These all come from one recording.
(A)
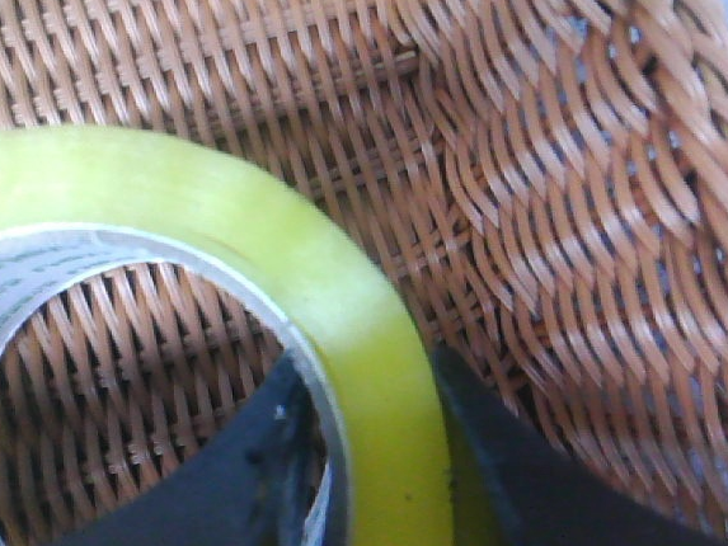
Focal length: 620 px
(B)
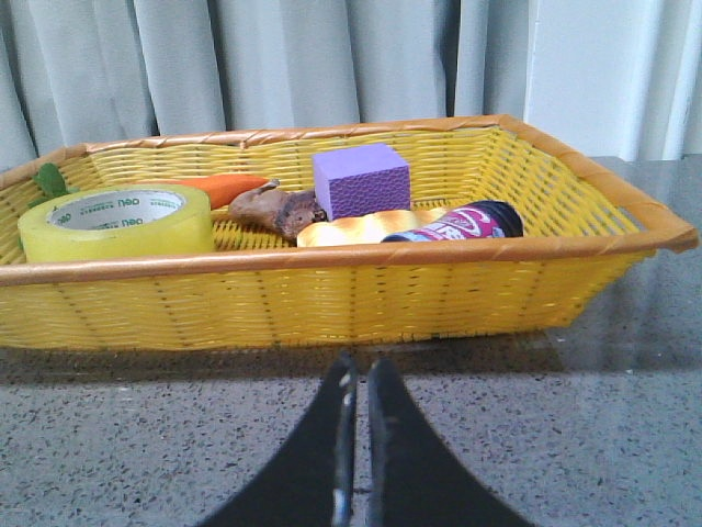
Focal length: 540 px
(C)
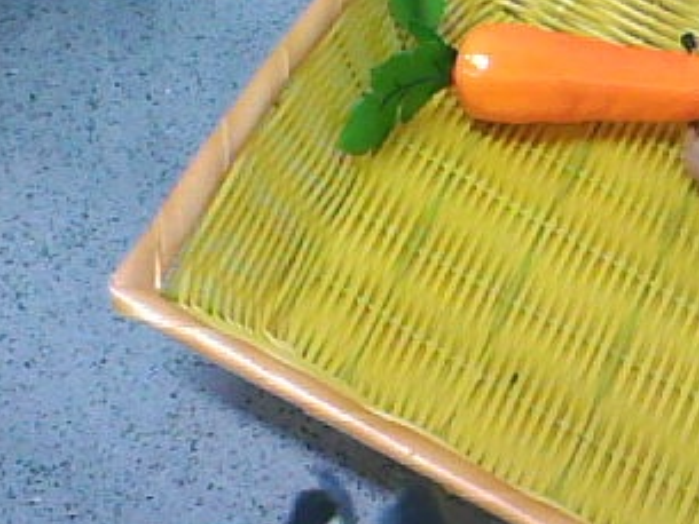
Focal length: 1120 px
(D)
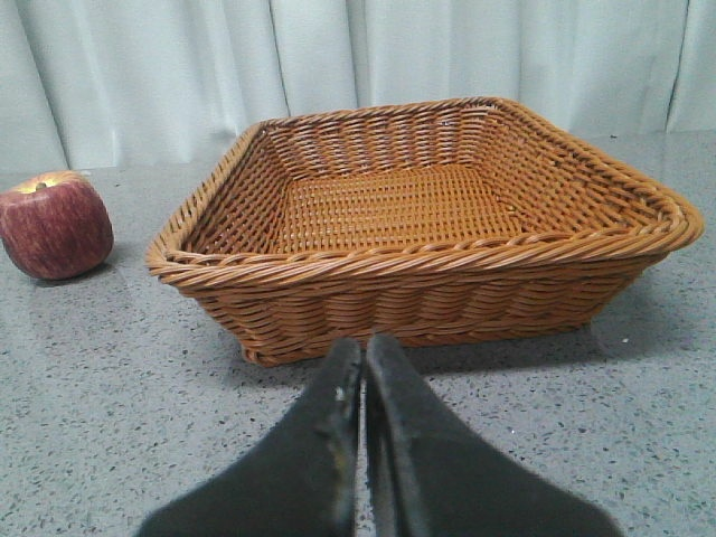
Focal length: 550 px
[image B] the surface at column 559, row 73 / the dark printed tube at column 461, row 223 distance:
40.3 centimetres.
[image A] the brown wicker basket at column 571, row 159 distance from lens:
12.4 centimetres.
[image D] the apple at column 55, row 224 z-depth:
35.4 centimetres.
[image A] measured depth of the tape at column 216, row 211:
9.5 centimetres.
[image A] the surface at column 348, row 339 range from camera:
9.6 centimetres.
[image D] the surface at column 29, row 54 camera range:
63.2 centimetres.
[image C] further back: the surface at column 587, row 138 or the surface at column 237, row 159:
The surface at column 587, row 138.
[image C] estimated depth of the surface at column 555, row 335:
42.8 centimetres.
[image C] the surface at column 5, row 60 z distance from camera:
49.4 centimetres.
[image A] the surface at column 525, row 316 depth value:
14.4 centimetres.
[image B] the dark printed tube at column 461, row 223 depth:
29.2 centimetres.
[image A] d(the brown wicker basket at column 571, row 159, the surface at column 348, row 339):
6.1 centimetres.
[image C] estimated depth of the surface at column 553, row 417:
40.4 centimetres.
